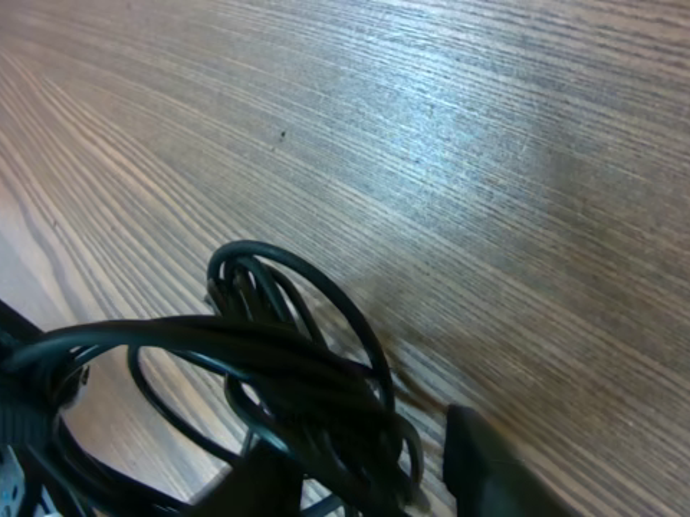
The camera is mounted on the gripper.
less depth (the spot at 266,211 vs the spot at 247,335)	spot at 247,335
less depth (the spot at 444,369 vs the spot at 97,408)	spot at 444,369
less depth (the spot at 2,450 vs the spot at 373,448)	spot at 373,448
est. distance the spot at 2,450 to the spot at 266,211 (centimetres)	27.4
